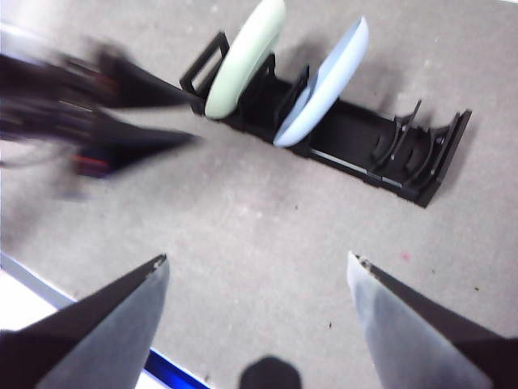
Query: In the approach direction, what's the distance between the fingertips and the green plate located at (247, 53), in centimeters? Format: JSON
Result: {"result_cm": 36.0}
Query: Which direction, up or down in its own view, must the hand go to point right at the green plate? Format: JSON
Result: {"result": "up"}
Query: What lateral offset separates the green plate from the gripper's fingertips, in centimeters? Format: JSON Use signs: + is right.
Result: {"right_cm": -2.1}
